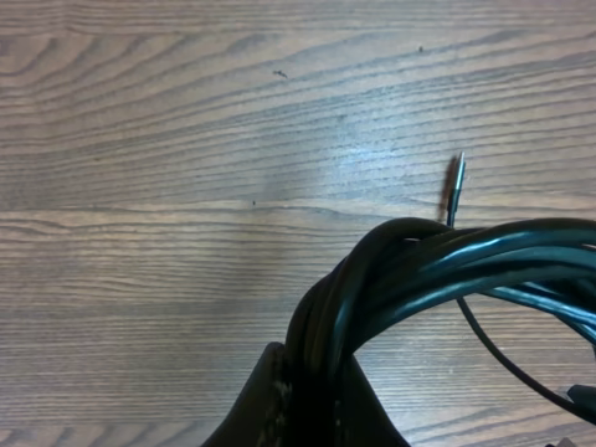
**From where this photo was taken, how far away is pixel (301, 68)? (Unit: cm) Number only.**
29.0

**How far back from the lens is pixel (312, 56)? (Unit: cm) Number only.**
28.9

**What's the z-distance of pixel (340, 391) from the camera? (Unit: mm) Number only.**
71

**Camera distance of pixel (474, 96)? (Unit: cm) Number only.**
28.9

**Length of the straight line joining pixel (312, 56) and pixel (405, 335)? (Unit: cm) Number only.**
21.6

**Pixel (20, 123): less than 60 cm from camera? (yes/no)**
Yes

